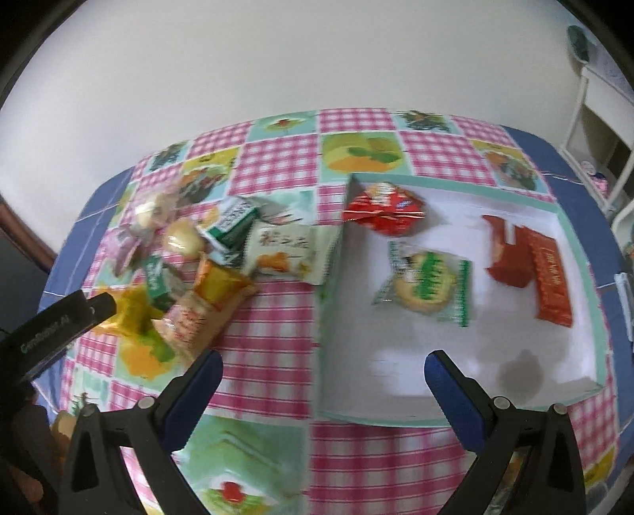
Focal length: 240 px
**Question:** Does the point at x=360, y=80 appear deeper in the image than the point at x=326, y=367? Return a boolean.
**Answer:** True

**Question:** which is nearer, the point at x=242, y=474 or the point at x=355, y=73
**Answer:** The point at x=242, y=474 is closer to the camera.

**Question:** Looking at this photo, what's the depth of the point at x=477, y=312?
**Answer:** Roughly 18.3 centimetres.

